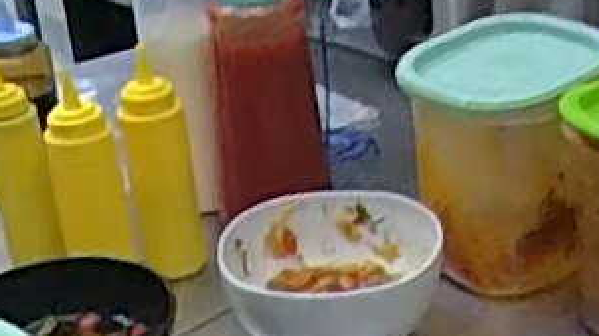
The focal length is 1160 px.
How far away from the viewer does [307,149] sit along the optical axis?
0.99 metres

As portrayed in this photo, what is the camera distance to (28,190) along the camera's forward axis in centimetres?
88.5

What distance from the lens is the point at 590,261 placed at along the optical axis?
2.484 ft

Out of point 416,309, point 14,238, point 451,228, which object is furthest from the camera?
point 14,238

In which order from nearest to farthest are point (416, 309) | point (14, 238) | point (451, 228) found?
point (416, 309) → point (451, 228) → point (14, 238)

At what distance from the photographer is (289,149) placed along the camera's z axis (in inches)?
38.70

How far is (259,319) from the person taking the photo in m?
0.73

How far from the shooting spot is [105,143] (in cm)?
81.7

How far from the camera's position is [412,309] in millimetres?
747

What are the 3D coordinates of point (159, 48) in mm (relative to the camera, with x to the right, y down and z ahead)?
(-112, -96, 945)

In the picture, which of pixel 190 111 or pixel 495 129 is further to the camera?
pixel 190 111

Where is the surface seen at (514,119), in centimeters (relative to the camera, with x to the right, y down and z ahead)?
(14.6, -3.3, 77.8)

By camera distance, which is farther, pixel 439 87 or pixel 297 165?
pixel 297 165

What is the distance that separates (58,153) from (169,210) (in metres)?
0.26

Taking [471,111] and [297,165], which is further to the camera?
[297,165]

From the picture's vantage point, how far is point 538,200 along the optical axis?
0.79 m

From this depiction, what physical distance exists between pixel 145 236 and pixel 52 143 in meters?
0.30

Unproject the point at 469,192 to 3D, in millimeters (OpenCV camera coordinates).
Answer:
(121, 17, 817)

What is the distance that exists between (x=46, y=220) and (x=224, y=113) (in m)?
0.16

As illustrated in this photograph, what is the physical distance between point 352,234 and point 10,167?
0.26 meters

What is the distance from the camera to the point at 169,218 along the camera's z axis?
1089 mm

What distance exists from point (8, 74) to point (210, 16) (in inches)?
6.31

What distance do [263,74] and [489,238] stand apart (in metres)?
0.23
